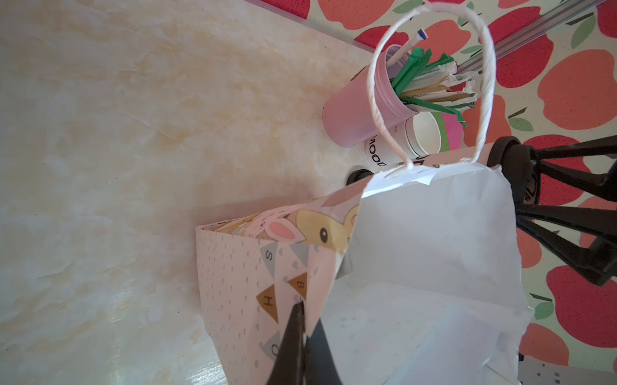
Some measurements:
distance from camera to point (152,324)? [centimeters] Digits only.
25.6

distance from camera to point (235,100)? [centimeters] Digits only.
35.3

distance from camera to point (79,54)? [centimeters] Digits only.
25.5

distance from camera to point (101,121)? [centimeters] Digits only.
25.7

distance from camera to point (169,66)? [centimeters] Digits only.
30.8

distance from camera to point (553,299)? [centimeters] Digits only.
64.5

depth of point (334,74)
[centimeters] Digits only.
48.9

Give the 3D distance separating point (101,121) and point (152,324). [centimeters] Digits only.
23.5

